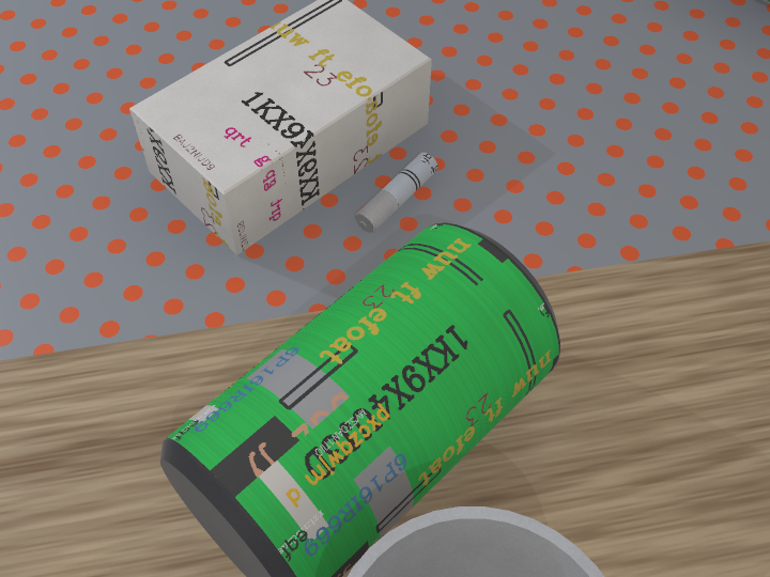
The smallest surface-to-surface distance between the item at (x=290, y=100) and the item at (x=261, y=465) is 6.4 centimetres.
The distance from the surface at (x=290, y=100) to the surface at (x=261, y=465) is 17.1 centimetres.
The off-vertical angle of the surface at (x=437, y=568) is 7°.
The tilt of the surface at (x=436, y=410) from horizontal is 46°.
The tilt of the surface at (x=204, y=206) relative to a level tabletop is 90°.
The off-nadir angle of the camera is 35°.
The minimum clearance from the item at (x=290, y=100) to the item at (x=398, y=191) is 1.5 centimetres.
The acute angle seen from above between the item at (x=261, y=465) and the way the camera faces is 44°.
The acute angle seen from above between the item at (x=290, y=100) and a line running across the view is 43°.
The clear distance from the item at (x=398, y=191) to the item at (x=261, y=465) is 4.0 centimetres.
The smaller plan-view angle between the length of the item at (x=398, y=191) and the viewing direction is 38°.
